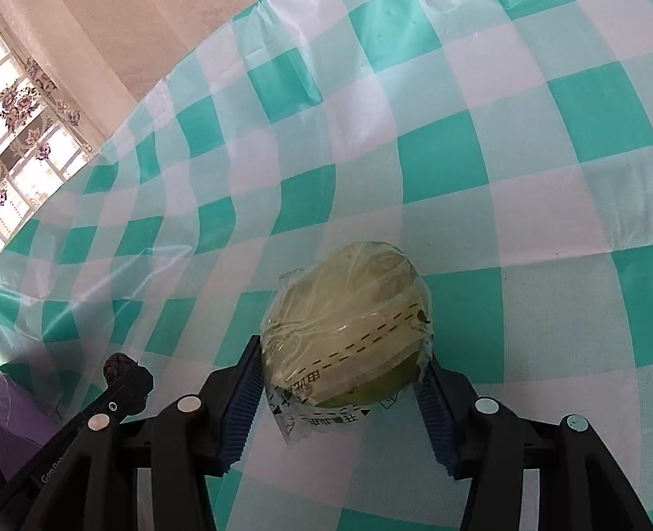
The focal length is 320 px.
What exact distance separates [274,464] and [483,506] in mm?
113

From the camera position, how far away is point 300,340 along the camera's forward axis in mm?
93

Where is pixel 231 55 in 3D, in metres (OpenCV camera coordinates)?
(-0.090, -0.194, 0.242)

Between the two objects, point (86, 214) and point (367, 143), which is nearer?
point (367, 143)

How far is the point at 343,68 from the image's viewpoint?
218mm

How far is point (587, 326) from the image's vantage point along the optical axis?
0.095m

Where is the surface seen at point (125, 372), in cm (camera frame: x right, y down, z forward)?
(-12.0, 6.3, 15.6)

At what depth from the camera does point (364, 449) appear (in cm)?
11.6

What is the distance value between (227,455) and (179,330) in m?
0.199

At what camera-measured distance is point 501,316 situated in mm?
121

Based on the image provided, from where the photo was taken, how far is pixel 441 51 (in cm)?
18.0

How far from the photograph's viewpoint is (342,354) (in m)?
0.085

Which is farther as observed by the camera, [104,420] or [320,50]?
[320,50]

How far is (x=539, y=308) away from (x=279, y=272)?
0.539 feet

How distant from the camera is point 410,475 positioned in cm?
9.9

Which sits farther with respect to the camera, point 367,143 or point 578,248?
point 367,143

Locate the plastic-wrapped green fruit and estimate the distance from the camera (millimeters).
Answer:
(347, 325), 87 millimeters

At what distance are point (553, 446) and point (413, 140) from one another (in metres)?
0.194
